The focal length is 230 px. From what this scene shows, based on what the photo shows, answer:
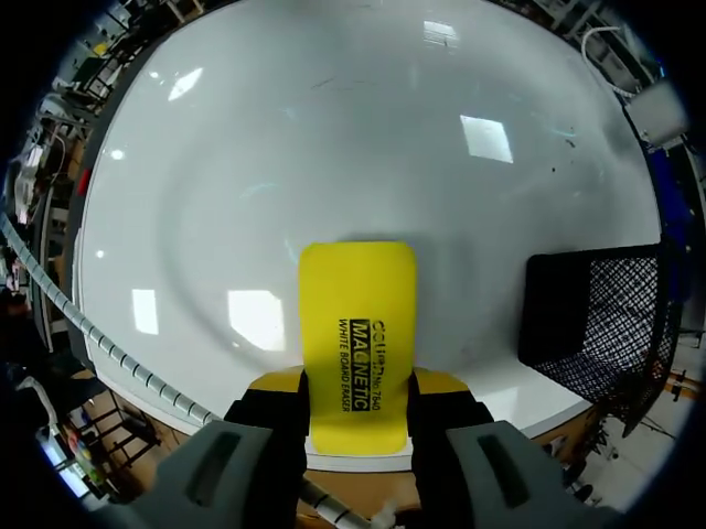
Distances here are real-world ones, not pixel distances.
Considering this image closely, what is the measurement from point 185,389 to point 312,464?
4.35 inches

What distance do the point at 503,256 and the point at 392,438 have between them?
116 mm

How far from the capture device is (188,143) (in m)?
0.126

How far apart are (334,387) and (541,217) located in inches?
6.34

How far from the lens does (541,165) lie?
0.393 feet

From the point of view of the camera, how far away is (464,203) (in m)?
0.121

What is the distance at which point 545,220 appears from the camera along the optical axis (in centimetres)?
11.9

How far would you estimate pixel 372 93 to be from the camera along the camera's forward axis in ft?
0.405

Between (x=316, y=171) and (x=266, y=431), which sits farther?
(x=316, y=171)

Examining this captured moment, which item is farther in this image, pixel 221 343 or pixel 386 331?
pixel 221 343

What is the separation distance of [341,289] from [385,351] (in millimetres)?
30

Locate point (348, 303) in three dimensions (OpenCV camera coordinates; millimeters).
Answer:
(-4, 13, 88)

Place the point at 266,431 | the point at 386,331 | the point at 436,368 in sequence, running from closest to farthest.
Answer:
the point at 266,431 < the point at 386,331 < the point at 436,368

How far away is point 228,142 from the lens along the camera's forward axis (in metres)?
0.125

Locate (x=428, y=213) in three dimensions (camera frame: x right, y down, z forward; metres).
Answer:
(0.038, -0.031, 0.121)

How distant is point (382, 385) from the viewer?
86 mm

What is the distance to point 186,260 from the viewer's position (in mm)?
124
